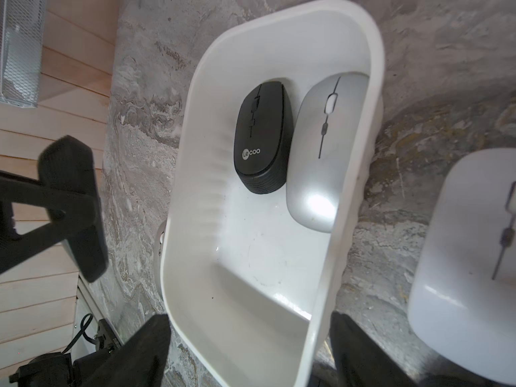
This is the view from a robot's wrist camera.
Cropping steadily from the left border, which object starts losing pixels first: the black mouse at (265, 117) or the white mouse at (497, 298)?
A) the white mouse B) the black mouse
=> B
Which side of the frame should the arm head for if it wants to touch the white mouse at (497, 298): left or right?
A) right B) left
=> A
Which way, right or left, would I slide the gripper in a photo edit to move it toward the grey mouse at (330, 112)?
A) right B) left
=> A
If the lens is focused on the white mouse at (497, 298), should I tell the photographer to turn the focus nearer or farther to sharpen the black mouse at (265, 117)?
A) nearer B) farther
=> B
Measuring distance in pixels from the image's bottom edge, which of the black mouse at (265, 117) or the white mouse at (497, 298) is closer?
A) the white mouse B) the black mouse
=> A
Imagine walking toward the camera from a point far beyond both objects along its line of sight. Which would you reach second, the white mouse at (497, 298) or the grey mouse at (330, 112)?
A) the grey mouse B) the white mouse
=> B
